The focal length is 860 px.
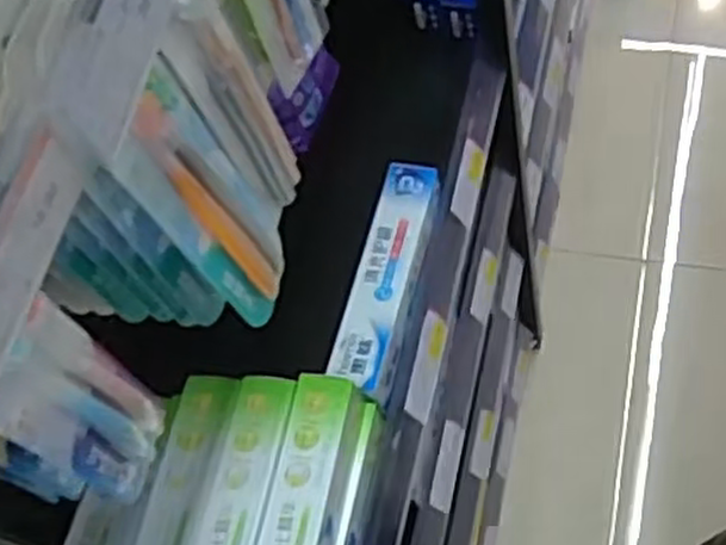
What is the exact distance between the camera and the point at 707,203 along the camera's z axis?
213.7cm

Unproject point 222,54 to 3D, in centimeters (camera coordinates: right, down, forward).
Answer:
(-7.4, -12.1, 52.8)

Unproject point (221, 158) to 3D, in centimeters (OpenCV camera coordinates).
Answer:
(-7.6, -6.3, 52.6)

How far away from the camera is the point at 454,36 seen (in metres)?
0.96

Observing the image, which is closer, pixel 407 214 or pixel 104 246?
pixel 104 246

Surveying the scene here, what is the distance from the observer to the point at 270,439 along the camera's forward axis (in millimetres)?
679

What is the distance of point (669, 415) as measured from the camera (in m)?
1.80

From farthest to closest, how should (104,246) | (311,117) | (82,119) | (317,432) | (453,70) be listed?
(453,70) > (311,117) > (317,432) > (104,246) > (82,119)

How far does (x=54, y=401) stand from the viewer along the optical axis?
449 mm

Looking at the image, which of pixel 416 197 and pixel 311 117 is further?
pixel 311 117

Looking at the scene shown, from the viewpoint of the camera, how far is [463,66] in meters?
1.02

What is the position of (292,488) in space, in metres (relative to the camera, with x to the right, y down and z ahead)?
(-0.049, 0.161, 0.659)

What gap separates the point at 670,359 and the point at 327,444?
131.9 cm

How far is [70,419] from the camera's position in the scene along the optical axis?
1.527 ft

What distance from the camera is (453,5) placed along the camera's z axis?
95.0 cm

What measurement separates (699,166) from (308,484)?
1.80m

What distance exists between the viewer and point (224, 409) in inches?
27.40

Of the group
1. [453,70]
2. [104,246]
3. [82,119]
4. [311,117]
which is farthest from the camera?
[453,70]

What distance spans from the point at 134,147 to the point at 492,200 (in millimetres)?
754

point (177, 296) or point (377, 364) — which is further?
point (377, 364)

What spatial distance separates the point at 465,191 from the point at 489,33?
0.615ft

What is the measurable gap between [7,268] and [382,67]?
29.30 inches

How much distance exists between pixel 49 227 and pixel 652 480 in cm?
168.8
